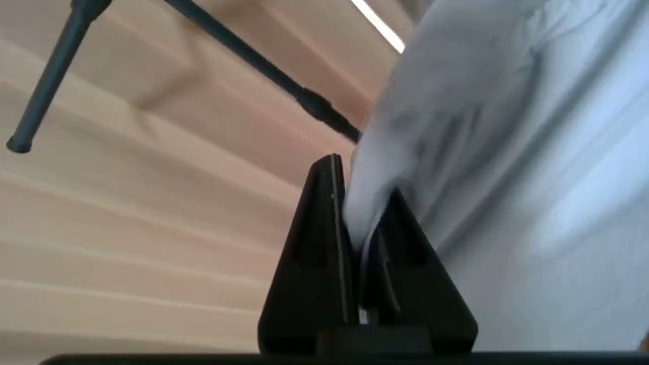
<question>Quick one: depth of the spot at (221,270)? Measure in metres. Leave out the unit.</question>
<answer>0.982</answer>
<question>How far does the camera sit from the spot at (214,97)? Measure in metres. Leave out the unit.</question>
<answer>0.647</answer>
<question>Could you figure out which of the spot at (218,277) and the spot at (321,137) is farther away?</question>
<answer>spot at (218,277)</answer>
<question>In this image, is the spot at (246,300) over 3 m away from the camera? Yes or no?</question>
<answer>No.</answer>
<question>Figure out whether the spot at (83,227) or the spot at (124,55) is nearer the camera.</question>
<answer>spot at (124,55)</answer>
